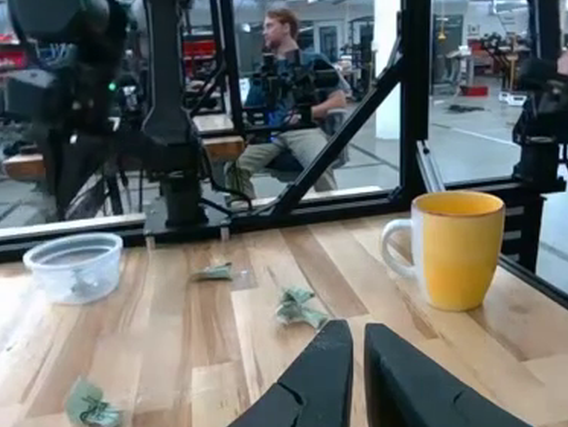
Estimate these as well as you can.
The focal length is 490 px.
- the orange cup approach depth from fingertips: 337 mm
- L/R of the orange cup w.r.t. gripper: right
